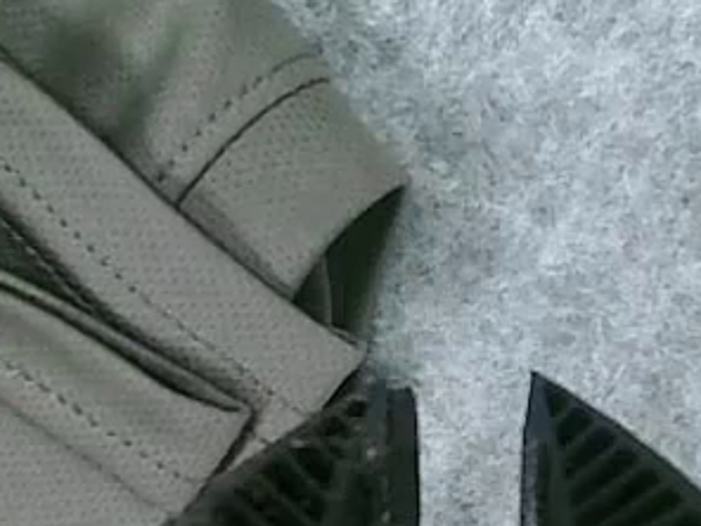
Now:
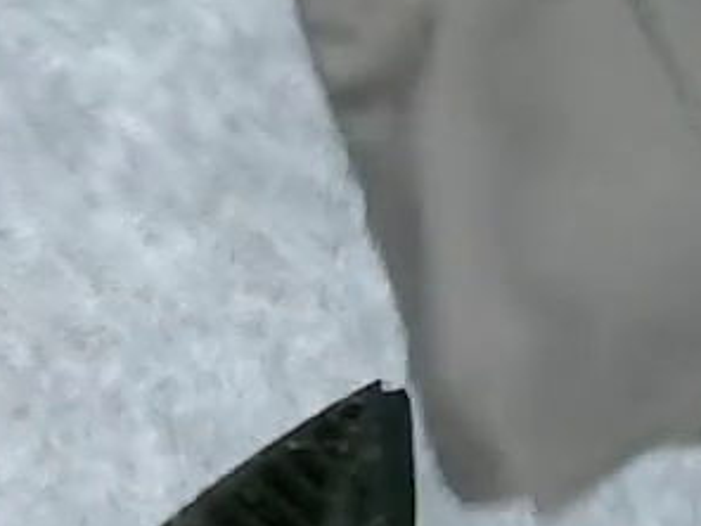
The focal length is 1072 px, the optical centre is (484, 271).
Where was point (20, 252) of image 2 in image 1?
out of view
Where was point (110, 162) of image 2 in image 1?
out of view
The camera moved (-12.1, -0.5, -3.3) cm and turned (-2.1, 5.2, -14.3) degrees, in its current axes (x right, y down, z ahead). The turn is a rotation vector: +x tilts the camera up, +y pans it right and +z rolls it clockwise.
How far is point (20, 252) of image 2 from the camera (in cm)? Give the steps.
In image 1: out of view, so can't triangulate
Depth: about 21.1 cm
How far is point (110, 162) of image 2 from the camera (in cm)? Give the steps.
In image 1: out of view, so can't triangulate
Depth: about 20.4 cm
